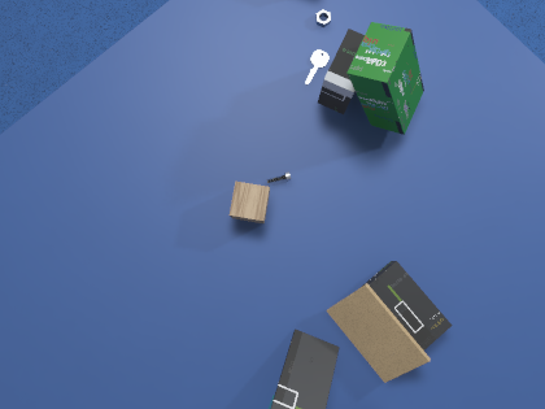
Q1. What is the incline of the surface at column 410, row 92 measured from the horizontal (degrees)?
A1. Around 66 deg.

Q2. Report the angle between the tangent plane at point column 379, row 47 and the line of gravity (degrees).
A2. Around 66 deg.

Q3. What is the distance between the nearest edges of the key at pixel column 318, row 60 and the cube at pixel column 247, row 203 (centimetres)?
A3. Around 15.5 centimeters.

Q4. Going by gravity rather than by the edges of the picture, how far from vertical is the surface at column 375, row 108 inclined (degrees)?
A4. Around 0 deg.

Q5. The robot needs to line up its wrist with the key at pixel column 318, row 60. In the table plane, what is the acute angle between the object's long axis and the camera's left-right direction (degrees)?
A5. Around 62 deg.

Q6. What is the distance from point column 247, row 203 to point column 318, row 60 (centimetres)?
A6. Around 22.5 centimeters.

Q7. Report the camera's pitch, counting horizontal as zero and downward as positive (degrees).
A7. Around 83 deg.

